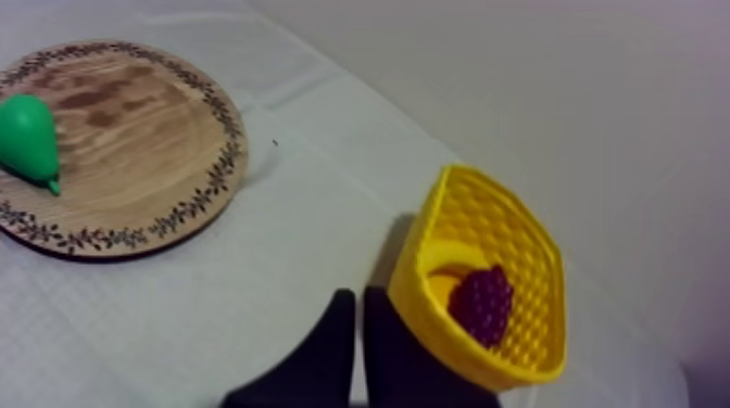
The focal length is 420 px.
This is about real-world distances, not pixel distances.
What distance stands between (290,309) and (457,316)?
0.170 metres

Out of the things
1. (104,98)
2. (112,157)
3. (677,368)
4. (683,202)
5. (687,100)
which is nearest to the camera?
(112,157)

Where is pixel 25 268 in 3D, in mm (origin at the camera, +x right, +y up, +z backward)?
(-264, -47, -234)

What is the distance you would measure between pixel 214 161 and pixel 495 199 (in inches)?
11.77

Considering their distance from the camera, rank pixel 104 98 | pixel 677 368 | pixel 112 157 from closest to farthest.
pixel 112 157
pixel 104 98
pixel 677 368

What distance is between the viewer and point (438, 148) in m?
0.639

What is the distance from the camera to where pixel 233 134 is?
422mm

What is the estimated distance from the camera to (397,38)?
23.98 inches

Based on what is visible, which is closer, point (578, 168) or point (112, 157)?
point (112, 157)

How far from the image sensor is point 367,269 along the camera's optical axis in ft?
1.374

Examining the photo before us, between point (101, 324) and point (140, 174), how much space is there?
0.488 feet

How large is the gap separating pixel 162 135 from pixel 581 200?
23.59 inches

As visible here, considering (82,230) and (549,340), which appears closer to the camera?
(82,230)

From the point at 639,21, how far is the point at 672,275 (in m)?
0.447

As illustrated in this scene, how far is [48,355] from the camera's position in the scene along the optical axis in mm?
212

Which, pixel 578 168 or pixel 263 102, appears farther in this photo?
pixel 578 168

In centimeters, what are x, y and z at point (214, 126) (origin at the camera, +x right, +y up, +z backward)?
(-17.2, 8.4, -41.9)

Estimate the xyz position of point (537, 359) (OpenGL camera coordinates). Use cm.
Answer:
(15.3, -14.7, -36.3)

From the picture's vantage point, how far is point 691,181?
1.782 ft

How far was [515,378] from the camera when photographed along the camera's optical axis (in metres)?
0.299

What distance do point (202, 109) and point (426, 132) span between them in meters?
0.349

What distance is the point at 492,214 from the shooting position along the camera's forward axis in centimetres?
46.2

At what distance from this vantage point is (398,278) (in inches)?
13.51
